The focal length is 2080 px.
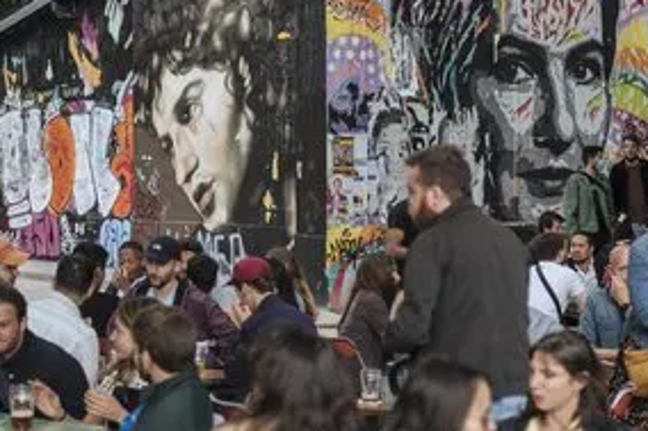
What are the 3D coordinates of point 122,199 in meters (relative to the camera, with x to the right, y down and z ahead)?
(-3.13, -0.25, 32.61)

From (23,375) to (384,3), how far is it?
15005mm

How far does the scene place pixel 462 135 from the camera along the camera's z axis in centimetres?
2516

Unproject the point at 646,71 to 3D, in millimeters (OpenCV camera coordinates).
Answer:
(4234, -1889, 27206)

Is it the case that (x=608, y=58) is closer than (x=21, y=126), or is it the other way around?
(x=608, y=58)

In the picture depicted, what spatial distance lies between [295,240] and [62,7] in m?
10.7

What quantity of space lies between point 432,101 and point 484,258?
1615cm

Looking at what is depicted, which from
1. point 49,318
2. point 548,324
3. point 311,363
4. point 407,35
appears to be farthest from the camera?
point 407,35

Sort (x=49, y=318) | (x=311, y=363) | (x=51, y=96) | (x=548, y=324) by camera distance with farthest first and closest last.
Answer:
(x=51, y=96), (x=548, y=324), (x=49, y=318), (x=311, y=363)

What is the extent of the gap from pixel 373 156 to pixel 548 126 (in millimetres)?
2653

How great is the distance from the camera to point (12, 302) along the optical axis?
9879 mm

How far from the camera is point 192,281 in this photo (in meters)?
13.7

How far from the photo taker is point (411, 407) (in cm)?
599

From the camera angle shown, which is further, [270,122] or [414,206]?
[270,122]

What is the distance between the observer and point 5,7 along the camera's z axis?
38.5 m

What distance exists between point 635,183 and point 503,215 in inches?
182

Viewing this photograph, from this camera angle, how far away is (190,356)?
26.4ft

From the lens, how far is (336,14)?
24.3m

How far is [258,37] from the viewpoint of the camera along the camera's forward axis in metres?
25.8

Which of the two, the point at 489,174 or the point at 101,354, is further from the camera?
the point at 489,174

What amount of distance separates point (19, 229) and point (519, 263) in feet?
92.8

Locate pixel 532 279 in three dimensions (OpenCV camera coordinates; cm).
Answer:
(141, 43, 1407)

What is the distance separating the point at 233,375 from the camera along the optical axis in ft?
39.7
